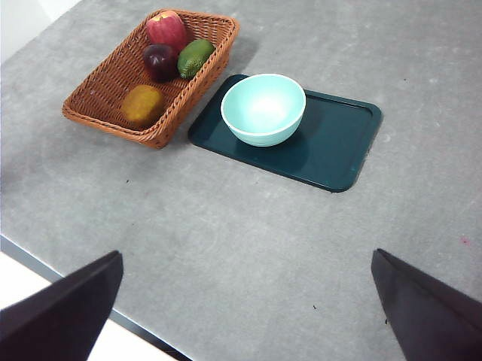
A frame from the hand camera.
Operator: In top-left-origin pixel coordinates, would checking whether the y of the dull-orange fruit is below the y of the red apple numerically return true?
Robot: No
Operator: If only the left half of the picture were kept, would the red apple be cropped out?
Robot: No
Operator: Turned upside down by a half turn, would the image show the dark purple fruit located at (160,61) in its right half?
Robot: Yes
